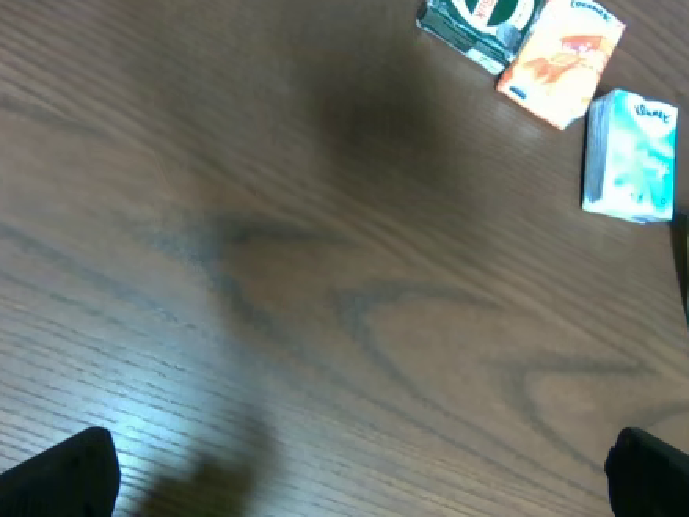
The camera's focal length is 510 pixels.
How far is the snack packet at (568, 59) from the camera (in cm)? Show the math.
Actual size ≈ 5.1 cm
Opposite edges: (528, 36), (599, 77)
Apparent size = √((599 - 528)² + (77 - 36)²) = 82 px
Distance from the camera = focal length · actual size / apparent size = 510 · 5.1 / 82 = 31.7 cm
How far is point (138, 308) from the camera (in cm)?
25.7
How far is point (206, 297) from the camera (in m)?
0.266
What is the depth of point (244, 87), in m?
0.278
